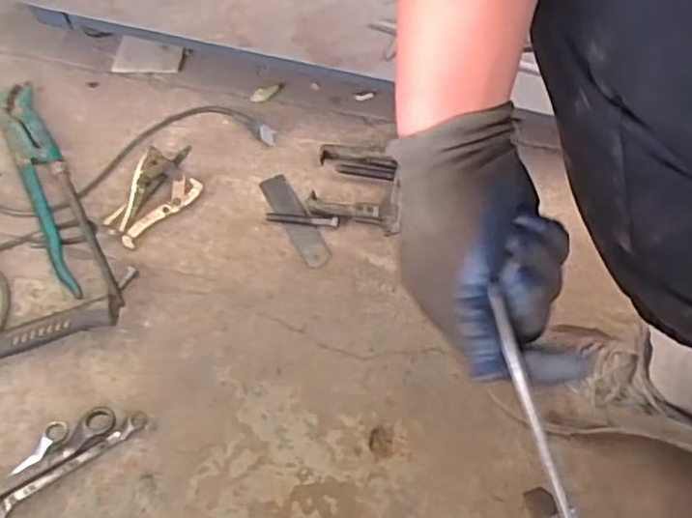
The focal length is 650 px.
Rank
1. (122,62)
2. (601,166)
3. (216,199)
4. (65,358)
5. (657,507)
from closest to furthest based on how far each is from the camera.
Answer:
(601,166)
(657,507)
(65,358)
(216,199)
(122,62)

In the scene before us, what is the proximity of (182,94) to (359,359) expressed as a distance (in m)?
0.479

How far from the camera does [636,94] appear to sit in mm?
375

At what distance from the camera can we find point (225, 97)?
3.104 ft

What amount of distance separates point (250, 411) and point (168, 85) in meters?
0.510

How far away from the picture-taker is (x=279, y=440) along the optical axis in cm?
71.9

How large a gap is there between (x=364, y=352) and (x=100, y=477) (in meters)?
0.322

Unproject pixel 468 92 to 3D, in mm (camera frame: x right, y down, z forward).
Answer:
(65, -88, 344)

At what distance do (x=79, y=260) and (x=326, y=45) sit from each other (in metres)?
0.422

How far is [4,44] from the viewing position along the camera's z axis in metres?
1.019

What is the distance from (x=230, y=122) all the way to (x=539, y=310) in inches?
25.93

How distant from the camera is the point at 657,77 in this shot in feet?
1.186

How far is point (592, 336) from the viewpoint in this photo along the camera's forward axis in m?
0.708

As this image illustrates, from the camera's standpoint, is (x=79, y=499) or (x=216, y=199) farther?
(x=216, y=199)

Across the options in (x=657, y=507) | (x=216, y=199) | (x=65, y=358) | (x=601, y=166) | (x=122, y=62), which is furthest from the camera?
(x=122, y=62)

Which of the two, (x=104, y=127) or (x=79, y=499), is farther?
(x=104, y=127)

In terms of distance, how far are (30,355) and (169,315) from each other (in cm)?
17.1

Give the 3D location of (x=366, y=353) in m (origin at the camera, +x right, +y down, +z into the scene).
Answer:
(0.024, 0.110, 0.760)

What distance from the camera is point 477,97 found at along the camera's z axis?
347 millimetres

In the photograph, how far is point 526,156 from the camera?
0.886m

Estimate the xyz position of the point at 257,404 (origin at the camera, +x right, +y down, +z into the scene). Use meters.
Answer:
(-0.101, 0.166, 0.740)

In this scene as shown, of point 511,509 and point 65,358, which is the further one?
point 65,358

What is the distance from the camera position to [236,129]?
91.2 cm
